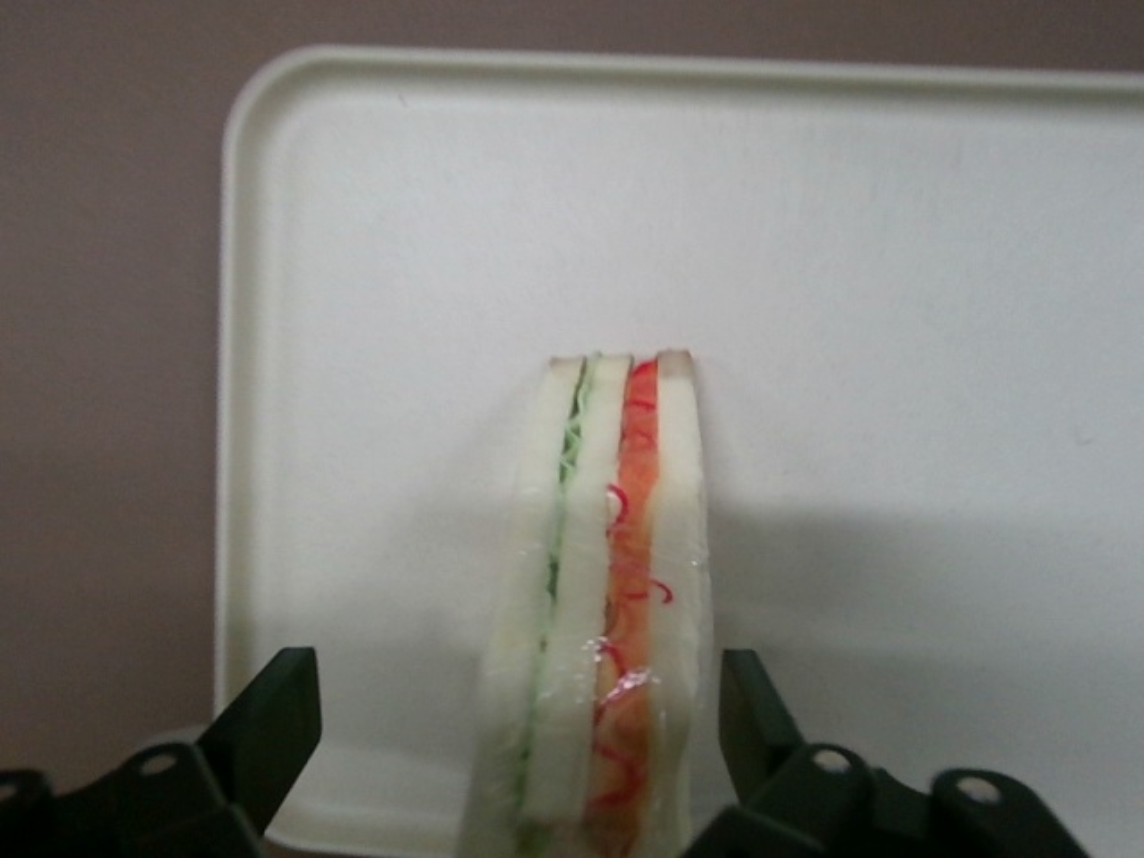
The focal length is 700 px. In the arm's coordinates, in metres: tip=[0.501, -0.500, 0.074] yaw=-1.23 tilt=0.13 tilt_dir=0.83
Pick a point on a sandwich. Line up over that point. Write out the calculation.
Sandwich: at (608, 608)
Going straight down, the gripper lands at: (525, 660)
Offset right in the image ≈ 0.020 m
Offset up in the image ≈ 0.013 m
Image right, in the arm's axes = (cos(yaw), sin(yaw)) = (cos(-1.23), sin(-1.23)) = (0.334, -0.942)
Image up, in the arm's axes = (-sin(yaw), cos(yaw)) = (0.942, 0.334)
Move = offset right · image right + offset up · image up = 0.020 · (0.334, -0.942) + 0.013 · (0.942, 0.334) = (0.019, -0.014) m
Goal = tip + move = (0.501, -0.500) + (0.019, -0.014) = (0.520, -0.514) m
Length of the move = √(0.019² + (-0.014)²) = 0.024 m
Lined up already (within 0.02 m)? 0.024 ≥ 0.02, so no
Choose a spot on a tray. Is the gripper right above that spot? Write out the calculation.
Tray: at (894, 269)
Going straight down, the gripper lands at: (525, 660)
Offset right in the image ≈ 0.110 m
Offset up in the image ≈ 0.102 m
Image right, in the arm's axes = (cos(yaw), sin(yaw)) = (cos(-1.23), sin(-1.23)) = (0.334, -0.942)
Image up, in the arm's axes = (-sin(yaw), cos(yaw)) = (0.942, 0.334)
Move = offset right · image right + offset up · image up = 0.110 · (0.334, -0.942) + 0.102 · (0.942, 0.334) = (0.133, -0.070) m
Goal = tip + move = (0.501, -0.500) + (0.133, -0.070) = (0.634, -0.570) m
Length of the move = √(0.133² + (-0.070)²) = 0.150 m
Lined up (within 0.02 m)? 0.150 ≥ 0.02, so no
